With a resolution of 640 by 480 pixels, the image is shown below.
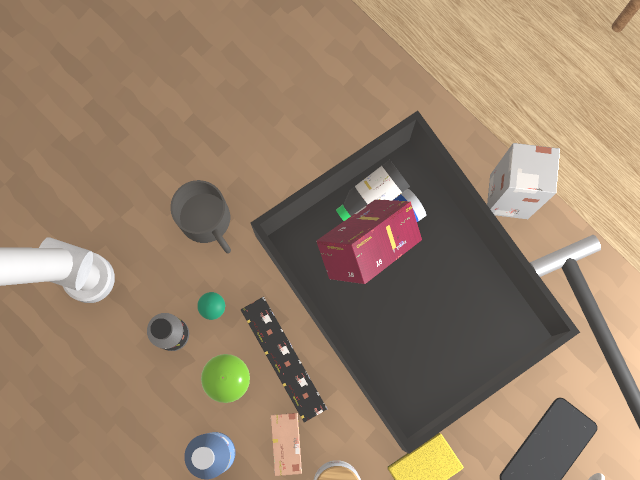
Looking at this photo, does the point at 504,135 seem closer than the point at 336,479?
No

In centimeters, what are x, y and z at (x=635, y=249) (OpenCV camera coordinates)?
(73.3, 2.2, 227.7)

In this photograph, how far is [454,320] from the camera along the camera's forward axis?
1.52 m

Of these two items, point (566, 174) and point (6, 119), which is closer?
point (6, 119)

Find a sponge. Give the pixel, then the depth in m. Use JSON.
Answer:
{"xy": [427, 462], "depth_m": 1.459}

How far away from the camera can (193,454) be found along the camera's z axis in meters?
1.34

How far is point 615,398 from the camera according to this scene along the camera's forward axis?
1504 millimetres

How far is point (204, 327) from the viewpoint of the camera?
152.4 centimetres

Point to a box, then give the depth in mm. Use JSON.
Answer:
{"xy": [283, 359], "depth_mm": 1481}

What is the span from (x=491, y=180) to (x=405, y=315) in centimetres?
25.1

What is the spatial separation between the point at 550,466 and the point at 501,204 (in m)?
0.40

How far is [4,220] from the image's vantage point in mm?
1553

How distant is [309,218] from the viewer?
1.55 m

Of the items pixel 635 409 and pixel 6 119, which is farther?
pixel 6 119

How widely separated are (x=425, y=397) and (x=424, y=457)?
9.3 centimetres

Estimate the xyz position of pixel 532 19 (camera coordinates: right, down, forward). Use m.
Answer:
(0.514, -0.533, 2.372)

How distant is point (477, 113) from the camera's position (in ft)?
7.65

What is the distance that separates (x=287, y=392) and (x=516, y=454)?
359 millimetres

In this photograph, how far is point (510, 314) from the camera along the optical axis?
1.52 metres
